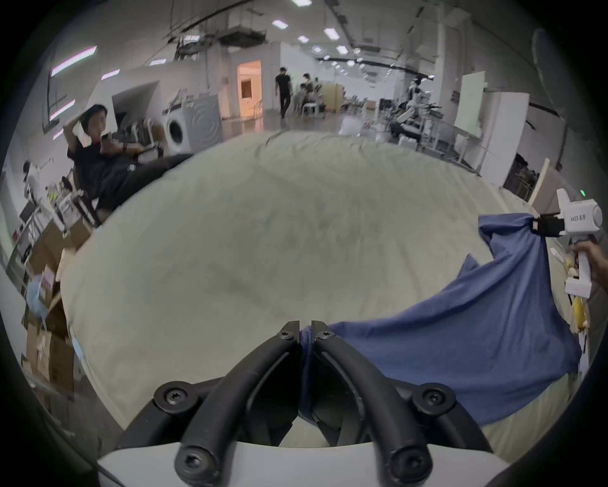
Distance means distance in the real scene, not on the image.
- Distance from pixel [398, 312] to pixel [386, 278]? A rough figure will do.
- Close to 5 centimetres.
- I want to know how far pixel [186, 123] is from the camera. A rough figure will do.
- Looks like 145 centimetres.
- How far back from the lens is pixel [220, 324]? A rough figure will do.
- About 17 centimetres.
